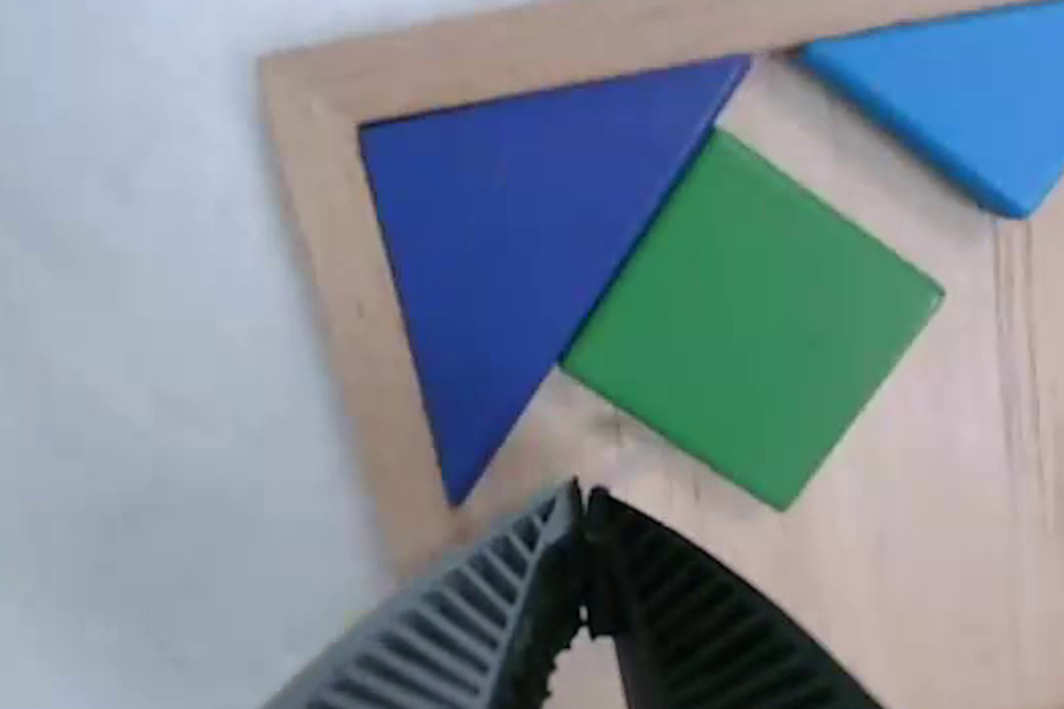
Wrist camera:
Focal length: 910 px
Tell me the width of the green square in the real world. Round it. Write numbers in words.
Four centimetres.
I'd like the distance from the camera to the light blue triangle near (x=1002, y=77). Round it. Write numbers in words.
Eleven centimetres.
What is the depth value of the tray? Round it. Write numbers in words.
Eleven centimetres.
